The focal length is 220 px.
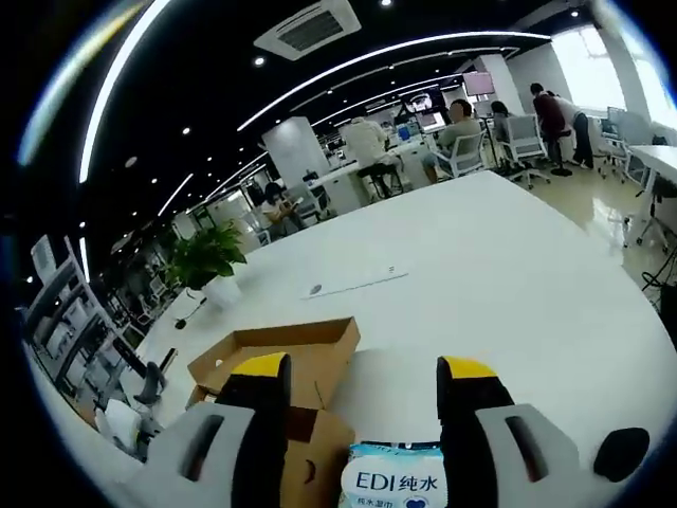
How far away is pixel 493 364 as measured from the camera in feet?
0.661
